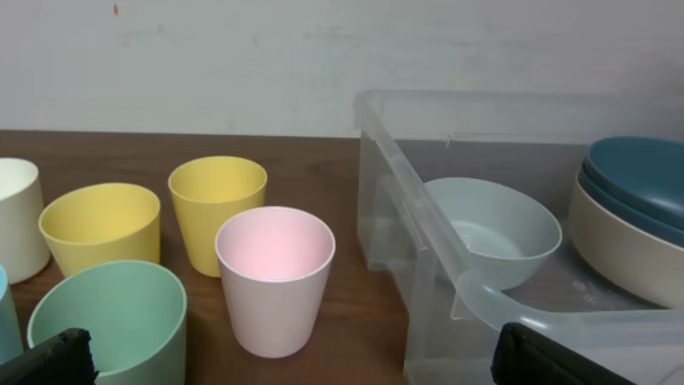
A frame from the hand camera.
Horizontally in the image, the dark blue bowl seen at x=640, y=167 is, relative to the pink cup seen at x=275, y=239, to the right.
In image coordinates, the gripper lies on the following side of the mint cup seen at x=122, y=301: right.
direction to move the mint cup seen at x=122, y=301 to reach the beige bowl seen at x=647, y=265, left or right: right
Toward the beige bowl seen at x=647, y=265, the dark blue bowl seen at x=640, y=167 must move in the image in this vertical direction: down.
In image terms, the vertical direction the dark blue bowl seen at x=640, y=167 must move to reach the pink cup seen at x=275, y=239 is down.
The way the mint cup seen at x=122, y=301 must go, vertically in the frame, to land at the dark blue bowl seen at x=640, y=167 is up.
